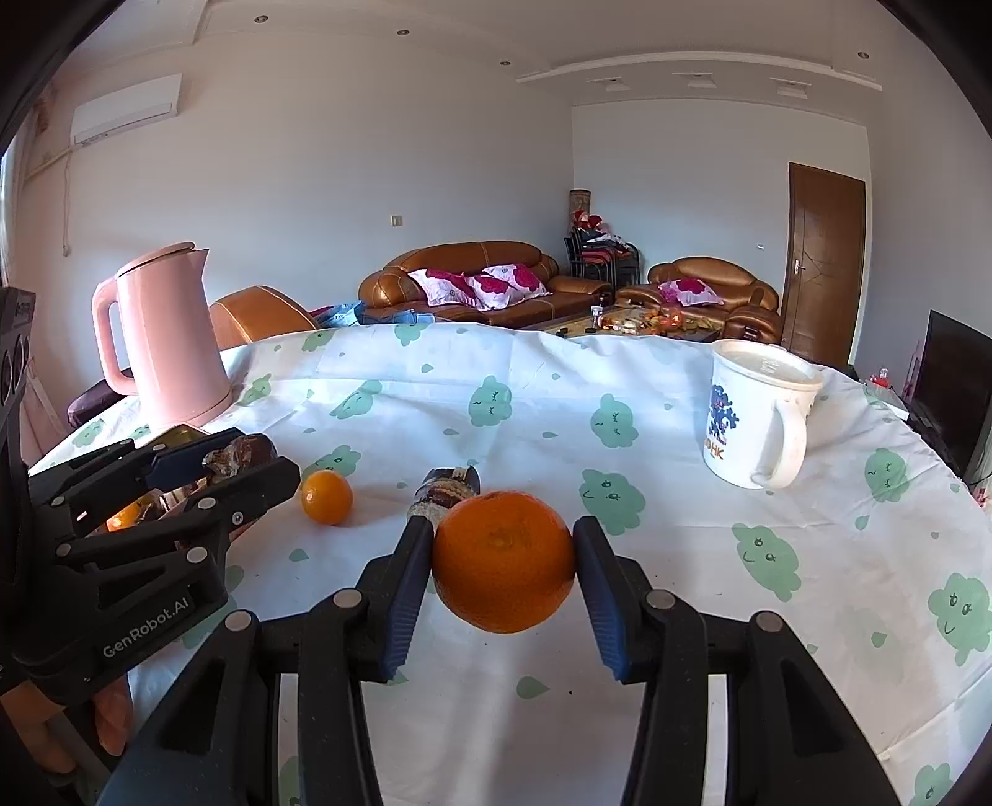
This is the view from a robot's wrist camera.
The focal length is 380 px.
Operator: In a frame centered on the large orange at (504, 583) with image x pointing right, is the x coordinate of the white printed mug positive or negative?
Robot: Positive
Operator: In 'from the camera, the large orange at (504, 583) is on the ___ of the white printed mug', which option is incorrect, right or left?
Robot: Right
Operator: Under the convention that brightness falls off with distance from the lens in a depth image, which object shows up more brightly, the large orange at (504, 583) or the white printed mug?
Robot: The large orange
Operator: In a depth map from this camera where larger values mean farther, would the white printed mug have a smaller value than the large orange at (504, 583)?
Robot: No
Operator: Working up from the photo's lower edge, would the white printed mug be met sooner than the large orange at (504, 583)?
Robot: No
